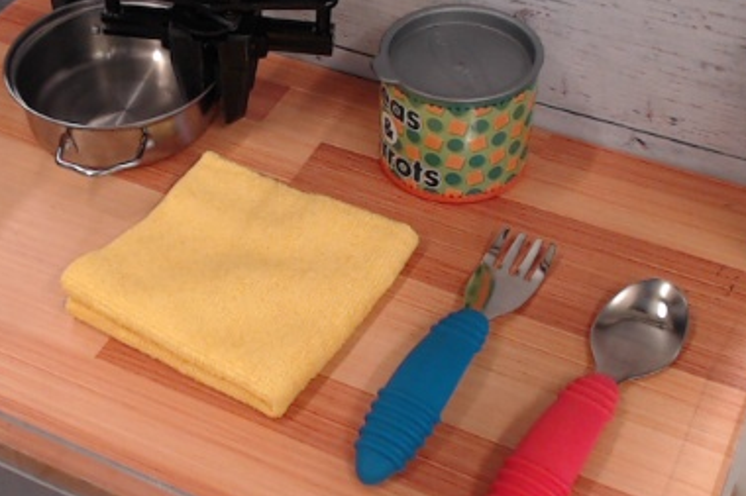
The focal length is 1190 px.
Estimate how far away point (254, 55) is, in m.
0.51
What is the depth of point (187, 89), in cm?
52.8
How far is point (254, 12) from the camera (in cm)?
50.4
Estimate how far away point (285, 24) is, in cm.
51.0
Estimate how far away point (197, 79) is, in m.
0.52
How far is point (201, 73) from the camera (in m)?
0.52
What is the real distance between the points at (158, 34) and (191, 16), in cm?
1.9
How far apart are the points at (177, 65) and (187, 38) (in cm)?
1.7
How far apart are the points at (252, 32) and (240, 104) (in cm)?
4.0
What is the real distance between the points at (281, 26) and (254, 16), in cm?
1.4
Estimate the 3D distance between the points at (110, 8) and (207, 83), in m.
0.06
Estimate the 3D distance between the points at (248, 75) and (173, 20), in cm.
3.9
